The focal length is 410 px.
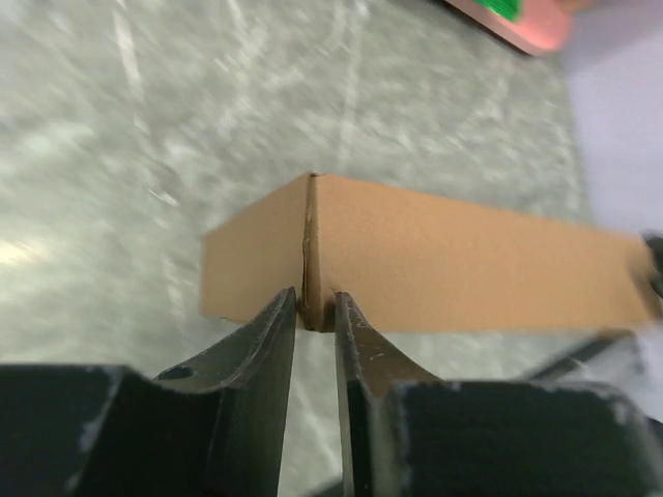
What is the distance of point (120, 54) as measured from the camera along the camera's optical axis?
0.29 m

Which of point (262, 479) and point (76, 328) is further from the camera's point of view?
point (76, 328)

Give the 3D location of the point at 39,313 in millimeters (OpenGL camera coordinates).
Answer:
(-182, -39, -252)

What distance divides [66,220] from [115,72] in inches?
4.35

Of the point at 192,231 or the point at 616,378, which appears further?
the point at 616,378

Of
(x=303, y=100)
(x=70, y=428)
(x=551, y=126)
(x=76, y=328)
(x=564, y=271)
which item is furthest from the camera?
(x=551, y=126)

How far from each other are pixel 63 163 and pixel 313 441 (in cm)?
28.1

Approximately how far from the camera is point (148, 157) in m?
0.29

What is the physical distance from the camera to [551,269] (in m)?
0.23

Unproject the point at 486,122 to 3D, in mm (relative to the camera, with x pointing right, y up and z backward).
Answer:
(190, 156, -490)

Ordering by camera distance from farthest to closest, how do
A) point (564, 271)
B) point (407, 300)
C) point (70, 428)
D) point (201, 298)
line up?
point (201, 298), point (564, 271), point (407, 300), point (70, 428)

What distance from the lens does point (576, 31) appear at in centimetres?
61.2

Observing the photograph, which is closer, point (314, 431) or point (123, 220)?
point (123, 220)

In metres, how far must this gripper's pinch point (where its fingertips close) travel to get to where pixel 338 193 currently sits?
0.04

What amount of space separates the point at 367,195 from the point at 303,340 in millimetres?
200

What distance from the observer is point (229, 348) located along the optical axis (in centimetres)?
9.0

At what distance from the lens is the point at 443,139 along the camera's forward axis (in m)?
0.45

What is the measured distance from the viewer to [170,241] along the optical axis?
0.967 feet

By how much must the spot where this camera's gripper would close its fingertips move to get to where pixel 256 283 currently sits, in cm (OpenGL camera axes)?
(-3.1, 0.2, -5.5)

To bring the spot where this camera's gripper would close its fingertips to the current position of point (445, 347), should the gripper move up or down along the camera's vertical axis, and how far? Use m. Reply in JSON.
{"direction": "down", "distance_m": 0.083}

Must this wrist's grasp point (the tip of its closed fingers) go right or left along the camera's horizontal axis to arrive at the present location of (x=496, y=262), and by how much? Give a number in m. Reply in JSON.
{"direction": "right", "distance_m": 0.091}

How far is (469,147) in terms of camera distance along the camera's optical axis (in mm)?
471

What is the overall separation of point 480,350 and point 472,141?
0.24 m

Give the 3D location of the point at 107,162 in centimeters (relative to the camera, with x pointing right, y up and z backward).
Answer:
(-15.4, 6.2, -27.8)

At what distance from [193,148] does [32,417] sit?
30.3 cm

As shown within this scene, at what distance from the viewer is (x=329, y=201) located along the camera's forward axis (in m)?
0.16
